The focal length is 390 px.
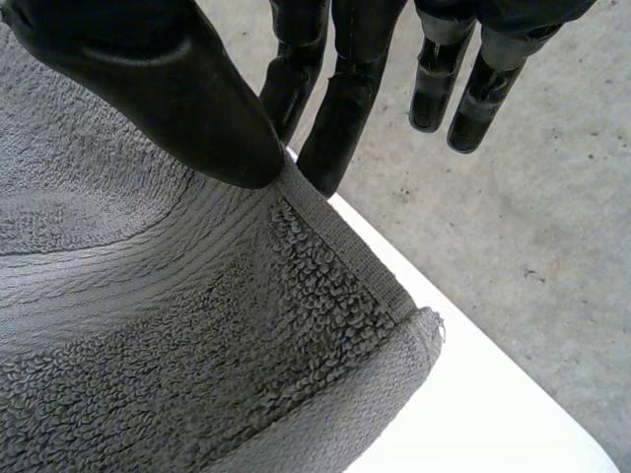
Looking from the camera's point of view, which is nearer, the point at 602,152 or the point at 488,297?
the point at 602,152

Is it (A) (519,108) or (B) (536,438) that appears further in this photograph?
(A) (519,108)

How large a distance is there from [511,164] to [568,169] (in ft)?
0.220

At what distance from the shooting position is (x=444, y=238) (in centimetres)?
57.7

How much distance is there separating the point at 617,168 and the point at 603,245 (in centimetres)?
9.6

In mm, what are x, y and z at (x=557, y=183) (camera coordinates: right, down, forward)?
(318, -64, 500)

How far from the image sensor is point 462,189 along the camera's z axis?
0.557 meters

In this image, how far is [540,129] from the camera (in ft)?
1.650

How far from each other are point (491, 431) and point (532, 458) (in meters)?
0.054

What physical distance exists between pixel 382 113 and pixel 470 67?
0.451 feet

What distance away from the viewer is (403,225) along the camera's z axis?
604 mm

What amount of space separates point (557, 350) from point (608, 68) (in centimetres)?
36.2

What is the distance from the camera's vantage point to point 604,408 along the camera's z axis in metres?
0.501

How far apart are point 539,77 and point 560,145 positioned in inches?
3.62

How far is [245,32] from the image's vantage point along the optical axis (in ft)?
2.309

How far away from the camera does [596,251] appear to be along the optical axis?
48.8cm

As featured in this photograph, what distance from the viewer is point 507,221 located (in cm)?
53.4

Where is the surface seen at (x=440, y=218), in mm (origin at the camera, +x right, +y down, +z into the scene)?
(190, -22, 576)

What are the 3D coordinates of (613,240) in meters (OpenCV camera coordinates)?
(0.375, 0.009, 0.478)

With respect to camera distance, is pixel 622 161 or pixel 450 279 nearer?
pixel 622 161

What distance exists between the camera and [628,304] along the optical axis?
1.567ft
